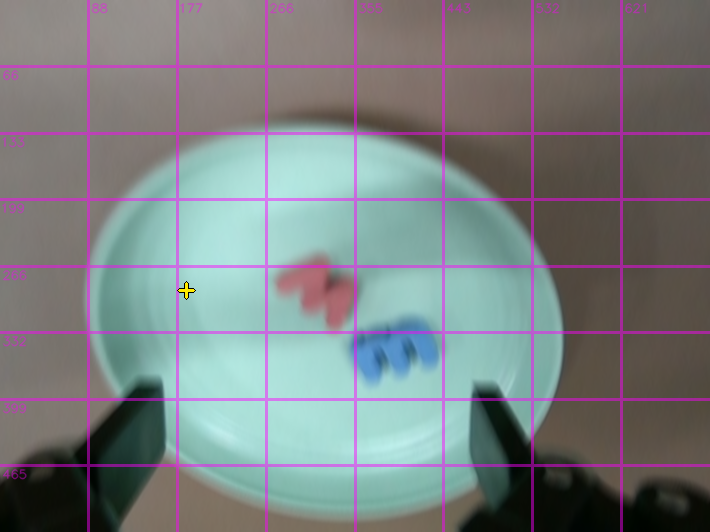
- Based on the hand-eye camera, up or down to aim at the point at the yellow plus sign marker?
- Go up to aim at the point at the yellow plus sign marker.
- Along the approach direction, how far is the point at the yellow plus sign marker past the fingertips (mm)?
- Approx. 76mm.
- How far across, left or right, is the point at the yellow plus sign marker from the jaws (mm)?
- From here, 65mm to the left.
